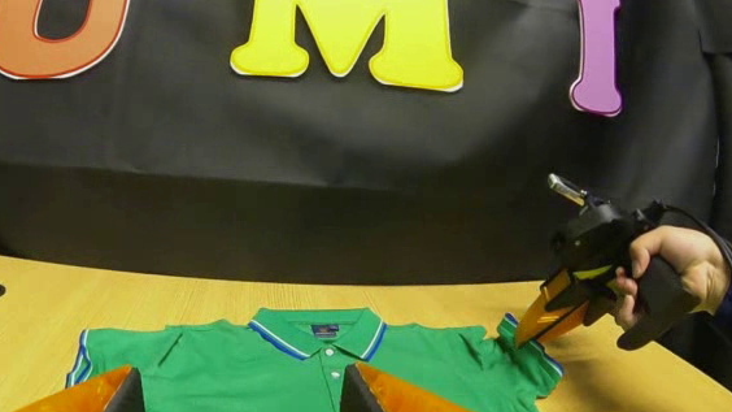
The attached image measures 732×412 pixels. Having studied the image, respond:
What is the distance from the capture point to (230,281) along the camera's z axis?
1.893 feet

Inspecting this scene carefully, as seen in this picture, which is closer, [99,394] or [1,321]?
[99,394]

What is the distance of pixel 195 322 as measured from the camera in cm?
43.5

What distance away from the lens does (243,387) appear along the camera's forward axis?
0.318m

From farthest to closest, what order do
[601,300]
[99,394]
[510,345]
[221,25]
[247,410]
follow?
[221,25], [510,345], [601,300], [247,410], [99,394]

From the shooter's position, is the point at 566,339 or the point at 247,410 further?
the point at 566,339

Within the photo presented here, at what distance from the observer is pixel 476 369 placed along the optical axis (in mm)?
401

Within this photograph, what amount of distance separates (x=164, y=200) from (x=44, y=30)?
1.226 feet

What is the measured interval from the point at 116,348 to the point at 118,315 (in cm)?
8.9

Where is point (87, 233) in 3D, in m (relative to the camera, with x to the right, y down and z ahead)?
(-0.408, 0.047, 0.514)

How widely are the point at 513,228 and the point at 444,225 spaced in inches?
5.10

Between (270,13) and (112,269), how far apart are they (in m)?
0.503

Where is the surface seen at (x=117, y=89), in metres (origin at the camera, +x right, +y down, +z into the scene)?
(-0.345, -0.197, 0.496)

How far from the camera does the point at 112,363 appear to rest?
310mm

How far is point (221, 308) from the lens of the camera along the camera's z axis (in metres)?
0.488

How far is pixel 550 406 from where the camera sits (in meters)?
0.341

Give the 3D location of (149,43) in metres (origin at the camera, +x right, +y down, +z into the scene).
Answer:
(-0.299, -0.276, 0.503)

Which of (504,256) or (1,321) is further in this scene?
(504,256)

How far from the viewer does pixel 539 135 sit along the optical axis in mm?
627

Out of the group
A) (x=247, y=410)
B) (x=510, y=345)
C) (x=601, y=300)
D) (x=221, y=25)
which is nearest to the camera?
(x=247, y=410)

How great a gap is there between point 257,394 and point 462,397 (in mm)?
186

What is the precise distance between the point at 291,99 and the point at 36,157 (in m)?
0.395

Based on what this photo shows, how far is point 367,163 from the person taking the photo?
23.20 inches
